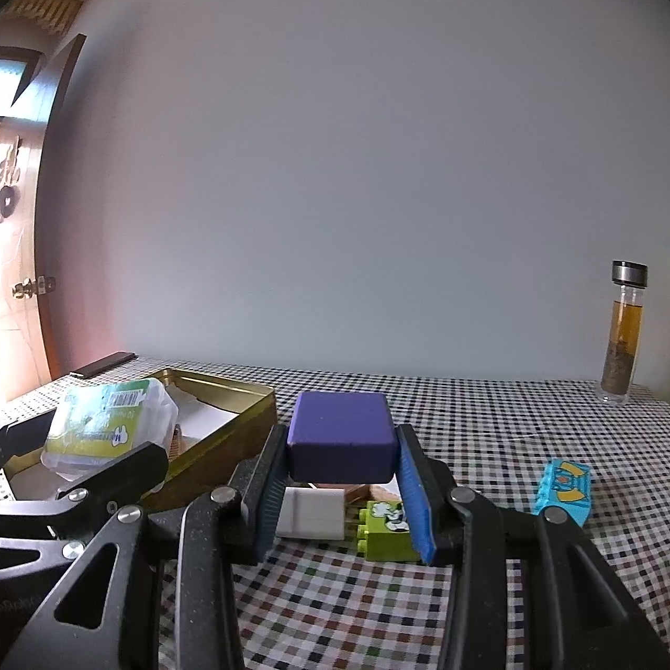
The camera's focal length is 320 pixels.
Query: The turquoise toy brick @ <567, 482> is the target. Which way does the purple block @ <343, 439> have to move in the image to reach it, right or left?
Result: right
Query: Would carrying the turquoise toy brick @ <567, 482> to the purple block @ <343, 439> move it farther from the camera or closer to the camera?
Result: closer
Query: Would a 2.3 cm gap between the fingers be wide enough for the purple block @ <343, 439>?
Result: No
